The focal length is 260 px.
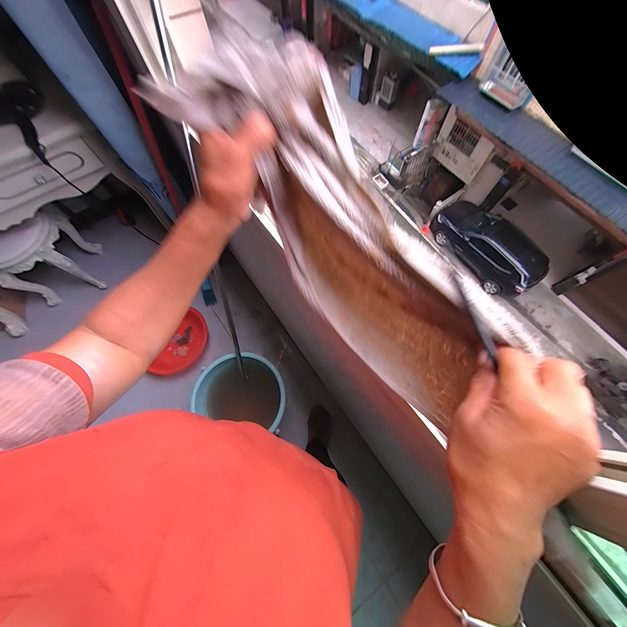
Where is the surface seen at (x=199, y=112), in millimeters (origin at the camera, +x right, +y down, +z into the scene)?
(-96, -169, 222)

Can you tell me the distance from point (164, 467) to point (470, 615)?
24.3 cm

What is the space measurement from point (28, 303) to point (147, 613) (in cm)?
191.8

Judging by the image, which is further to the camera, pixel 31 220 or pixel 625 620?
pixel 31 220

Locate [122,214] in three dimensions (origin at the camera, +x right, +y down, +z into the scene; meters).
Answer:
(-1.131, -0.589, 1.564)

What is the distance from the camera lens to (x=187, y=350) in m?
1.349

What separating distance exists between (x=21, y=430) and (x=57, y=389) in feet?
0.129

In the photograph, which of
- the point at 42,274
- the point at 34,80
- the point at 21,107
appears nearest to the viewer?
the point at 21,107

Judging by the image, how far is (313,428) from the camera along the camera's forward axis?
1196 millimetres

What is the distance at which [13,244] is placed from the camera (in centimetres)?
106.4

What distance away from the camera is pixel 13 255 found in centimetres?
108.9

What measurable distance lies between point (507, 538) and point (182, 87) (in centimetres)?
39.5

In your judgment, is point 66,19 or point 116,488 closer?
point 116,488

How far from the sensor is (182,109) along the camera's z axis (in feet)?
0.697

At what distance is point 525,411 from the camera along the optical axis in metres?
0.170

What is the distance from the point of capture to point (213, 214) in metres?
0.269

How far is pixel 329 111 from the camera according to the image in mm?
255

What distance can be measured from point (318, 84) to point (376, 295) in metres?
0.212

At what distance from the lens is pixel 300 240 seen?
1.046 ft

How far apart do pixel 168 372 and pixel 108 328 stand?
105.5 cm

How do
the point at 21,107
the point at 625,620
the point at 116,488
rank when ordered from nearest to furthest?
the point at 116,488 → the point at 625,620 → the point at 21,107

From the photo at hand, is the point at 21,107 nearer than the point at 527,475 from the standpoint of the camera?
No

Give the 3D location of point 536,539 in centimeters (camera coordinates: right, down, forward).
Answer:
(14.5, 14.6, 17.1)
